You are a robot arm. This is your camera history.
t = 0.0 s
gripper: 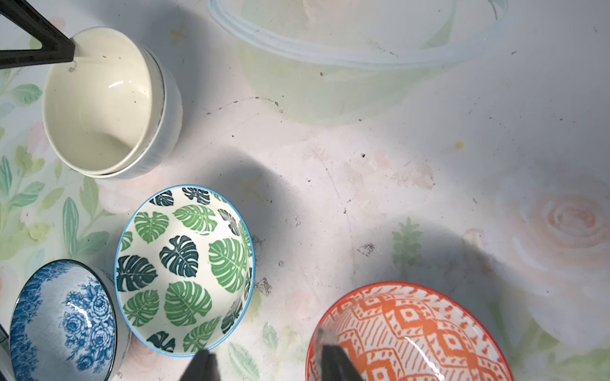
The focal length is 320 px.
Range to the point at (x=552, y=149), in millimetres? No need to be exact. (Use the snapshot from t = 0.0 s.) 264 mm
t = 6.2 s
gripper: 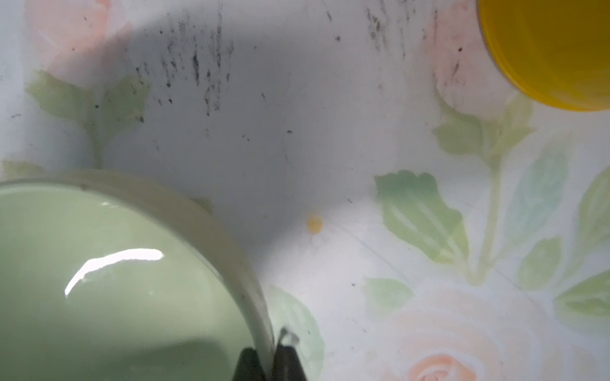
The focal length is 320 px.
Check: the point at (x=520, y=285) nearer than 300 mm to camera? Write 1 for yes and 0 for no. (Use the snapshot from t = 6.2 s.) 1
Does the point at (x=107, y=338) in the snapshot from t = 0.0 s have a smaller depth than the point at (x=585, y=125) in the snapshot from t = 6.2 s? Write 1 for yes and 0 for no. 0
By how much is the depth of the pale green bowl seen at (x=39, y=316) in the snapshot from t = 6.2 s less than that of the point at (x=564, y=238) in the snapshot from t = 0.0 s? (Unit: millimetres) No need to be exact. 151 mm
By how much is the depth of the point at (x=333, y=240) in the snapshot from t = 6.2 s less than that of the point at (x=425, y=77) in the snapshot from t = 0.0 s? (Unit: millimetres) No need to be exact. 136 mm
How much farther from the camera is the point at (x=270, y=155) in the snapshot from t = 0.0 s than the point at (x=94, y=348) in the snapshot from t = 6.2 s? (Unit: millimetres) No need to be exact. 180 mm
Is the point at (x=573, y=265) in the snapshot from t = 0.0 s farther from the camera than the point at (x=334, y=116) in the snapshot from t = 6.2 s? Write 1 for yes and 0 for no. 1
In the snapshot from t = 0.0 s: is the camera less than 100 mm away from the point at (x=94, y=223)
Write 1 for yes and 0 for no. 0
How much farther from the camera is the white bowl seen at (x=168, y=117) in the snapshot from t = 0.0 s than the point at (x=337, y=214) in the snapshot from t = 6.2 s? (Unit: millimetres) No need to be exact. 110 mm
